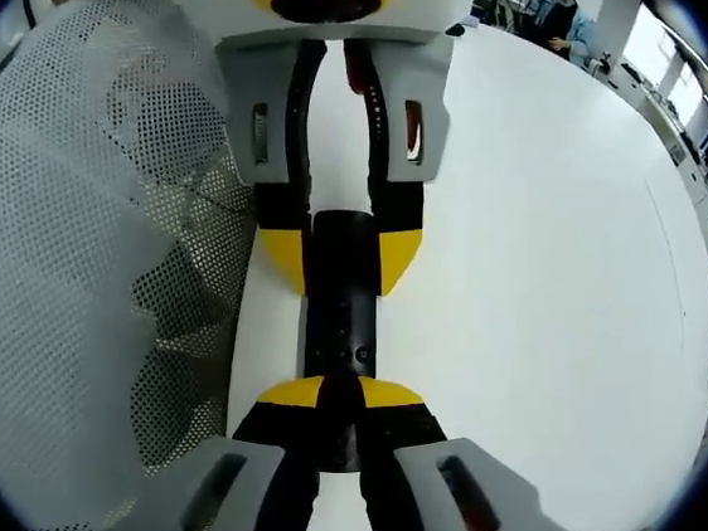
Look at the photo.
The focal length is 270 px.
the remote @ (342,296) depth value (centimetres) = 14.1
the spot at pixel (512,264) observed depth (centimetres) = 16.5
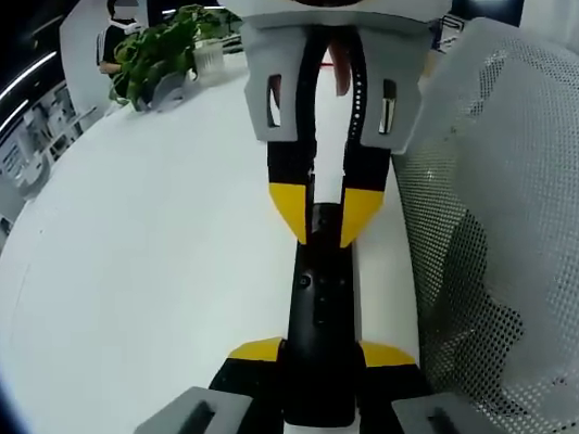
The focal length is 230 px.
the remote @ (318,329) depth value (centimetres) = 11.4
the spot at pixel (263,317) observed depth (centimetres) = 13.5
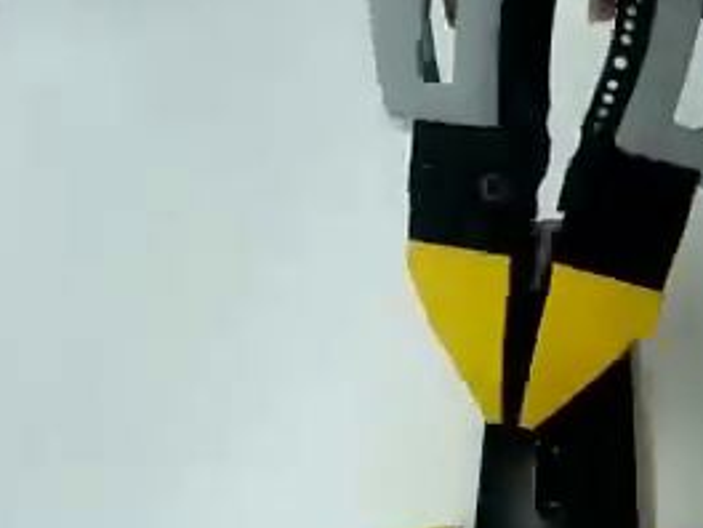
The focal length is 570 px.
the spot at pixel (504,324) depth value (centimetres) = 10.7
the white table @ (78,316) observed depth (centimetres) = 20.8
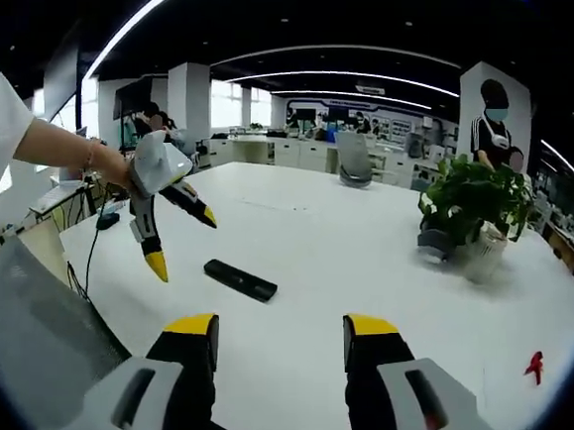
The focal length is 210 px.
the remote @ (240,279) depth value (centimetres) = 35.3
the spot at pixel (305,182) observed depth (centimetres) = 97.5
